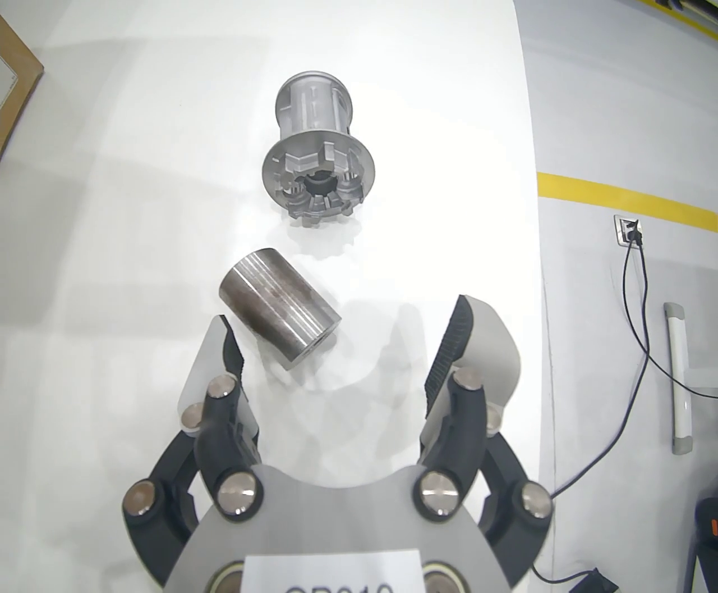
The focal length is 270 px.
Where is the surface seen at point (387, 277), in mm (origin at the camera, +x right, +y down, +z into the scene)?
(23, -11, 166)

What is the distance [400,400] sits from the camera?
0.502 feet

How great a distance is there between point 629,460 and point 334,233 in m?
1.111

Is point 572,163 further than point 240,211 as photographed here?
Yes

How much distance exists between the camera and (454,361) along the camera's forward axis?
9.0 centimetres

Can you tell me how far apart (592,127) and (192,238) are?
1.558m

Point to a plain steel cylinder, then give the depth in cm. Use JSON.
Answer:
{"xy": [279, 324], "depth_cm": 12.4}

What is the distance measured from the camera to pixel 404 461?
147 millimetres

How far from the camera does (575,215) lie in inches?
35.73

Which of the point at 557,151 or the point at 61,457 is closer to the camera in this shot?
the point at 61,457

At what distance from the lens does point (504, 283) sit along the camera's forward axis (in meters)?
0.170

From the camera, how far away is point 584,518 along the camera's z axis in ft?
2.196

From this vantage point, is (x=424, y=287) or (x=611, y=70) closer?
(x=424, y=287)

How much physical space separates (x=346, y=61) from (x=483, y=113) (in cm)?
11.3

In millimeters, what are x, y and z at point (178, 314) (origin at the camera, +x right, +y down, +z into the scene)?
(-100, 10, 155)

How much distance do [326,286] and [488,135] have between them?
0.167 metres

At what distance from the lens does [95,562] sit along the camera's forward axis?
0.127 meters

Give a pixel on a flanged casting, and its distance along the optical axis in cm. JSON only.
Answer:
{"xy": [317, 168], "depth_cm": 12.7}

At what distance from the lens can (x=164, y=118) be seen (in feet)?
0.588
